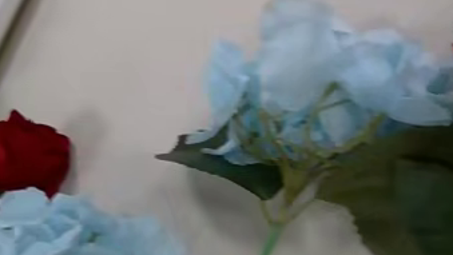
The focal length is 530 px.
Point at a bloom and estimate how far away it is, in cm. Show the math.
Position in the image: (16, 151)
Opposite edges: (3, 191), (37, 123)
Span in the image = sqrt((37 - 3)**2 + (191 - 123)**2) = 76 px
Actual span ~ 6.6 cm
Distance from the camera = focal length * actual span / span in the image = 530 * 6.6 / 76 = 46.0 cm
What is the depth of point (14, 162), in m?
0.45
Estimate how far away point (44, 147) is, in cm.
45.8
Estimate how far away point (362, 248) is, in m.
0.27
